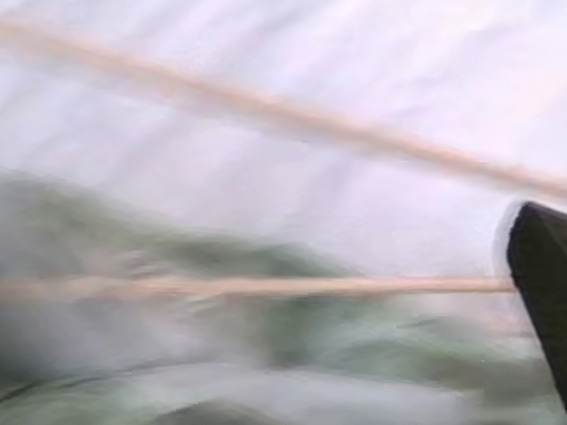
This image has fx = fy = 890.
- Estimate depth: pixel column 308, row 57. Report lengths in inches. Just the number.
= 20.4
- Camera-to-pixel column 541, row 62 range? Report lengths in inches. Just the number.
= 18.3
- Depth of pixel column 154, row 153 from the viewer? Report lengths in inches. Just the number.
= 20.3
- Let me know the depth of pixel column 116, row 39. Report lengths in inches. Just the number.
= 22.9
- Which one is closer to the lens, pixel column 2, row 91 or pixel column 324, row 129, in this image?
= pixel column 324, row 129
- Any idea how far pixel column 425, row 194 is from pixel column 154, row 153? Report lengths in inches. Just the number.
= 6.4
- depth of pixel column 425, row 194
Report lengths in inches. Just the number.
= 17.4
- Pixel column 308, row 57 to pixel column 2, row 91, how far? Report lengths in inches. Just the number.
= 9.2
